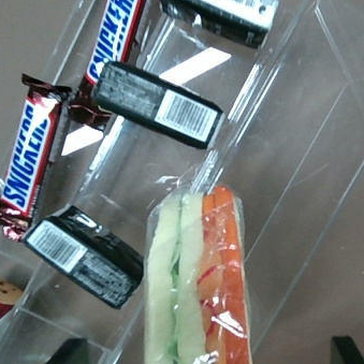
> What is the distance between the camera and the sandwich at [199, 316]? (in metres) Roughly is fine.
Depth: 0.19 m.
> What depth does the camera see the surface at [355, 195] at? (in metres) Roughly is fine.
0.38 m.
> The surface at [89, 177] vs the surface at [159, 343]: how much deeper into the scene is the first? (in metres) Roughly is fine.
It's 0.21 m farther away.
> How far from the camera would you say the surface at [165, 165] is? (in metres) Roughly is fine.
The camera is 0.39 m from the surface at [165, 165].
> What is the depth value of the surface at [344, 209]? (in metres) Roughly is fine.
The camera is 0.38 m from the surface at [344, 209].
